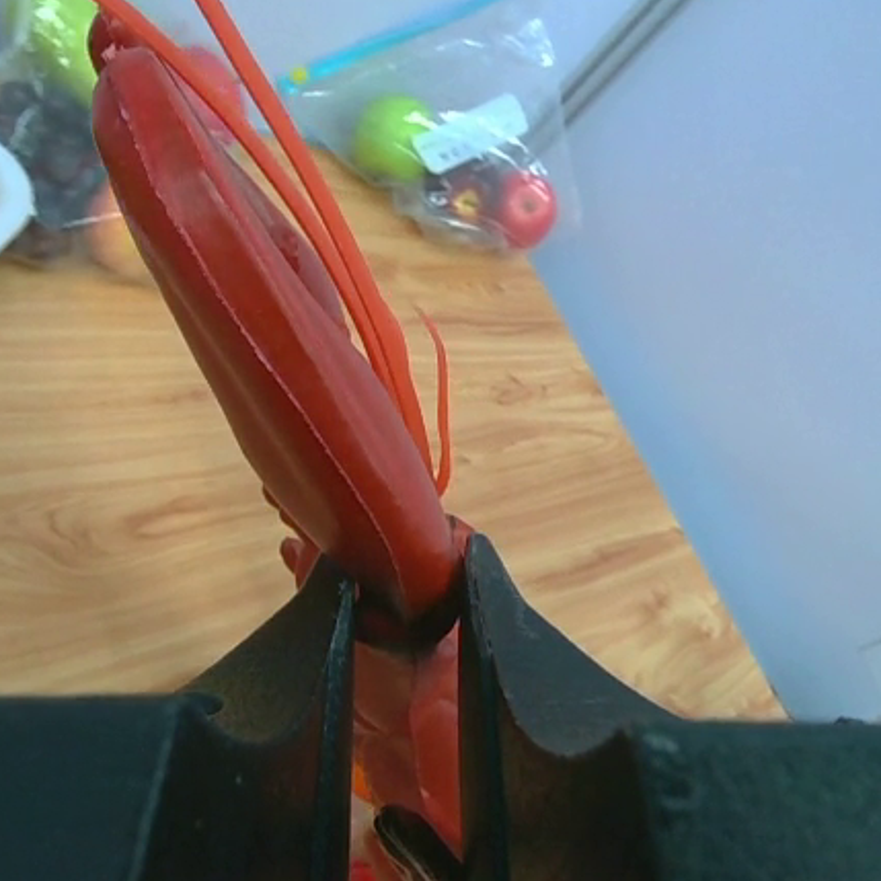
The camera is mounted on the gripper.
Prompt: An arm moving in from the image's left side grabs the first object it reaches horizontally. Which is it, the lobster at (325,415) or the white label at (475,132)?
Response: The lobster.

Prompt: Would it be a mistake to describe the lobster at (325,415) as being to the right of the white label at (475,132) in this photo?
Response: Yes.

